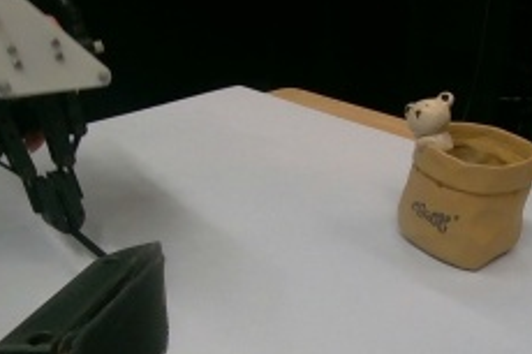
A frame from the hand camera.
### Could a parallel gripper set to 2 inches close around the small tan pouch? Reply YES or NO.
NO

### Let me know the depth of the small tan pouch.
Somewhere near 12.2 inches.

